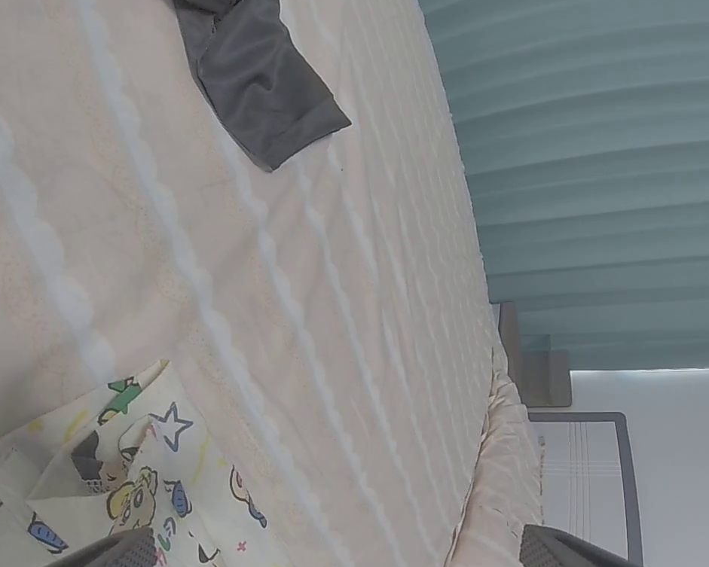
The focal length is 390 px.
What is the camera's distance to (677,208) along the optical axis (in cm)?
116.4

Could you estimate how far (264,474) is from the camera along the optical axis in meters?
0.25

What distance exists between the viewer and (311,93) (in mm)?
338

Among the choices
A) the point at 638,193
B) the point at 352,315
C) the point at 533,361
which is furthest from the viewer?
the point at 533,361

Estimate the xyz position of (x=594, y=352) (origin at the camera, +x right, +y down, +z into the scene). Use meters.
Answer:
(1.065, 0.272, 1.549)

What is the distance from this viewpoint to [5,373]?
0.12 m

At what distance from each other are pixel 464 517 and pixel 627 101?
53.17 inches

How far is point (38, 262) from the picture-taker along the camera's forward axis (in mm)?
147

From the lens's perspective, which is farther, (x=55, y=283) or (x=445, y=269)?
(x=445, y=269)

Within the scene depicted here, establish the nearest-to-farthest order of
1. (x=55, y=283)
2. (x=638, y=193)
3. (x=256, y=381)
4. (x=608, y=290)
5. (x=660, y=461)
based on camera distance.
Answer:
(x=55, y=283) < (x=256, y=381) < (x=660, y=461) < (x=638, y=193) < (x=608, y=290)

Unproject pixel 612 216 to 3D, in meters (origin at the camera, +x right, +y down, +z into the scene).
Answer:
(0.935, -0.268, 1.281)

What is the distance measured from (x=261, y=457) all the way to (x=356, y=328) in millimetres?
180

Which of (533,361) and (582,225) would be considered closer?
(582,225)

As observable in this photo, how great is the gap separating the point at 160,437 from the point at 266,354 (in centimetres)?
10.8

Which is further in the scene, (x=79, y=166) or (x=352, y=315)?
(x=352, y=315)

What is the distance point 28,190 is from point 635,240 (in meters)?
1.65

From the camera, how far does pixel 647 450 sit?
109.1cm

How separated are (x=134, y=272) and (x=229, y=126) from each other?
138 millimetres

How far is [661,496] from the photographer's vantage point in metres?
0.92

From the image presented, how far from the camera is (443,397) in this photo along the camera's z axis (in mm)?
658

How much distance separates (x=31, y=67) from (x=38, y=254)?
3.87 inches

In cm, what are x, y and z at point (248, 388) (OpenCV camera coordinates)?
(-7.3, 7.1, 25.4)

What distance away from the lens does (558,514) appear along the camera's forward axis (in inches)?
38.53
